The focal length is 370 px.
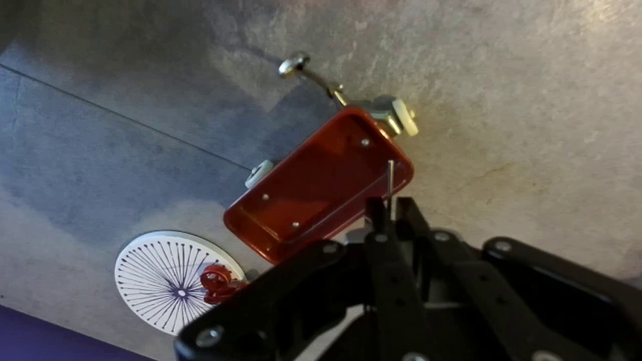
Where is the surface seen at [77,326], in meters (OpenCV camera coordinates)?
(-0.218, 0.131, 0.331)

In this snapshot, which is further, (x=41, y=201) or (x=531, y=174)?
(x=41, y=201)

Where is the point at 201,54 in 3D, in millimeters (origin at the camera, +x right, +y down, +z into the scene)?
(-66, -70, 204)

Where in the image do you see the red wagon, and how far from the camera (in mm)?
[318, 185], 200 mm

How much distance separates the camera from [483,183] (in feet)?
0.72

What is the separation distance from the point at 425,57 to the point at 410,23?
0.02 m

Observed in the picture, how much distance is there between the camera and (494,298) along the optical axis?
0.292 feet

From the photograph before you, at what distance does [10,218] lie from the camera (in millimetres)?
279

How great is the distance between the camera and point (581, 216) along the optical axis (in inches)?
8.74

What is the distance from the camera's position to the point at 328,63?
19.8cm

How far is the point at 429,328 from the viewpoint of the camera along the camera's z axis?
77 millimetres

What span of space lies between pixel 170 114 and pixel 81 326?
0.773ft

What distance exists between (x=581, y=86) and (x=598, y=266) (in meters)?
0.12

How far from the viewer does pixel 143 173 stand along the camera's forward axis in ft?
0.81

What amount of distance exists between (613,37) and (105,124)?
0.927 ft

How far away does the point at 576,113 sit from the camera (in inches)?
7.66

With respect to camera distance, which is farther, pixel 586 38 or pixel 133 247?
pixel 133 247

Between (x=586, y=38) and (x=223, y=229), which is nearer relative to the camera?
(x=586, y=38)
